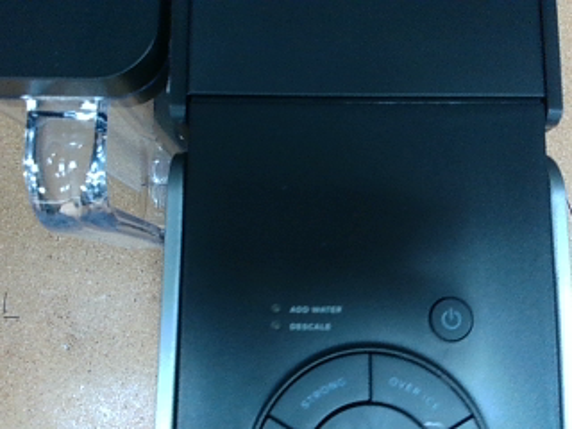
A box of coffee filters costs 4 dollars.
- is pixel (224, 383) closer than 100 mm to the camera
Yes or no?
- no
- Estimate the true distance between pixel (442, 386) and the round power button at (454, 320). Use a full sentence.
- The distance from pixel (442, 386) to the round power button at (454, 320) is 19 mm.
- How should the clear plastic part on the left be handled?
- Grip it firmly by its clear handle and keep it level in case there is water inside.
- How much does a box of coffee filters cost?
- 4 dollars
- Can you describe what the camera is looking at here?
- The camera is looking down at the top of a black machine with silver sides, which looks like a coffee maker. It has printed labels and buttons, and a clear plastic container with a dark lid sits on its left. The machine rests on a tan, speckled surface.
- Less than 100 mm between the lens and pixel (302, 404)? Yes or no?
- no
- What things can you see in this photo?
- A black machine with buttons and indicator lights, a clear container with a dark lid, and a tan speckled surface.
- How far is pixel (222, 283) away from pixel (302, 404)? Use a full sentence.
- The distance of pixel (222, 283) from pixel (302, 404) is about 41 mm.
